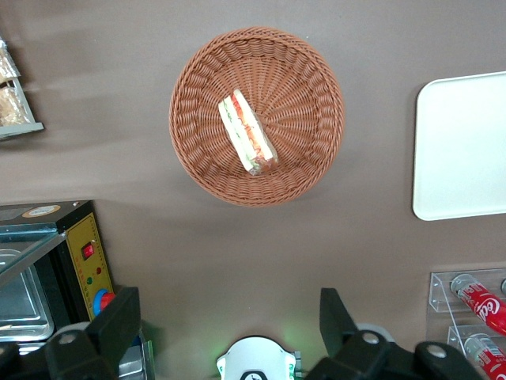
Taking the camera as the origin, where is the sandwich? Express it as x, y, z in centimeters along x right, y down, z forward.
Answer:
(-1.2, -9.7, 48.3)
